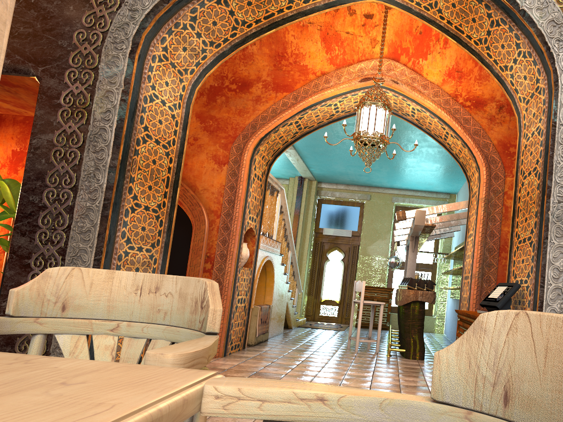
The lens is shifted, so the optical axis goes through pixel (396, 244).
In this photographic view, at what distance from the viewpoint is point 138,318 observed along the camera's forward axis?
155 cm

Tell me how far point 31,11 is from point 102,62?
0.87 meters

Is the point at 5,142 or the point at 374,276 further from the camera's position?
the point at 374,276

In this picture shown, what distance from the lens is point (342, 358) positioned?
306 inches

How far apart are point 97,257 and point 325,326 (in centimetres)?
987

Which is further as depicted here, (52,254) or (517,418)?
(52,254)

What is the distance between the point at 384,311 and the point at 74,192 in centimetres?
1079

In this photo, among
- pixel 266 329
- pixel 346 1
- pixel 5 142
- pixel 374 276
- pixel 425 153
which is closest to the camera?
pixel 346 1

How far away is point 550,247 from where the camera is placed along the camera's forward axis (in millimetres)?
3746

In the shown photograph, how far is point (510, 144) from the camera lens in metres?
7.21

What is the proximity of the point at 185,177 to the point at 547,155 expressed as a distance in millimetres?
5509

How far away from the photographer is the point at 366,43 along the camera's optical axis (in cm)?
706

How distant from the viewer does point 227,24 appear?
186 inches

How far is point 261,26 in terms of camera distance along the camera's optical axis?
5.02 m

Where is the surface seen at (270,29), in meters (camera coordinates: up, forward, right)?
(2.36, 5.14, -1.40)

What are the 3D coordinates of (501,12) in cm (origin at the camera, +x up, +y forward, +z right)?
(209, 422, 93)

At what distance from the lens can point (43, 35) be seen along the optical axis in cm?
400

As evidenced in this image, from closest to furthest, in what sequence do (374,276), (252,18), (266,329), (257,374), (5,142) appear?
(252,18) < (257,374) < (5,142) < (266,329) < (374,276)

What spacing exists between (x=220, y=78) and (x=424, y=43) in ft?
10.4

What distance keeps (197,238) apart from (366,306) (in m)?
7.71

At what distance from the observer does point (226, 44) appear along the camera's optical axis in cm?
497

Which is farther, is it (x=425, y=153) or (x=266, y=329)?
(x=425, y=153)

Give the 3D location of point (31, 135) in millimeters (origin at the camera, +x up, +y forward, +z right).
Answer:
(908, 3917, -3050)
